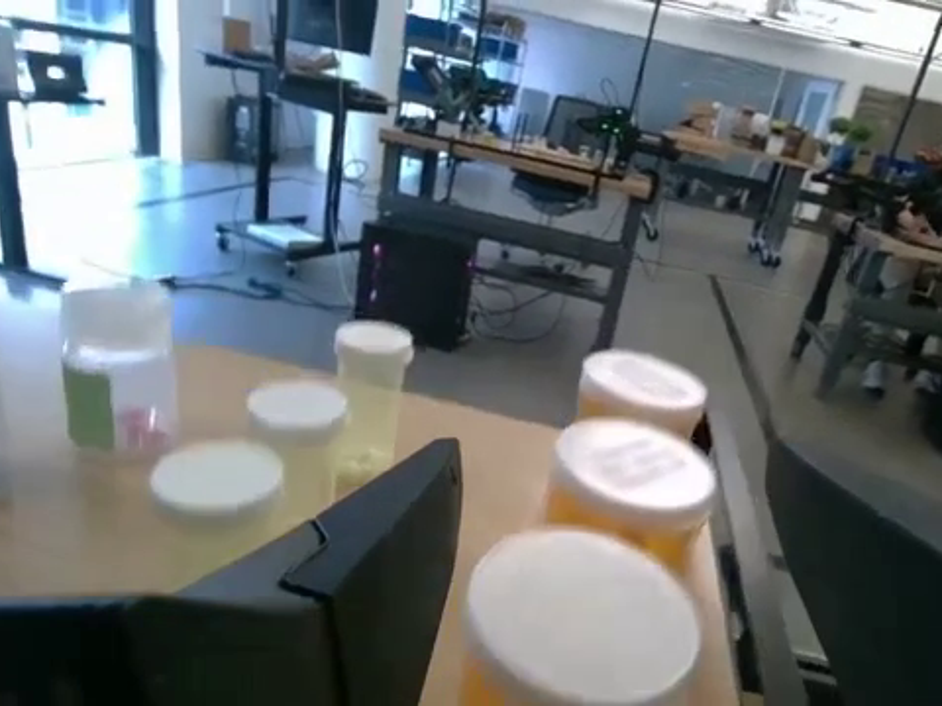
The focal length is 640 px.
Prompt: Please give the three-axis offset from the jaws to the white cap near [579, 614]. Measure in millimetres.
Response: 8 mm left / 32 mm down / 1 mm back

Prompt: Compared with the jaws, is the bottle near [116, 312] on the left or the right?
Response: left

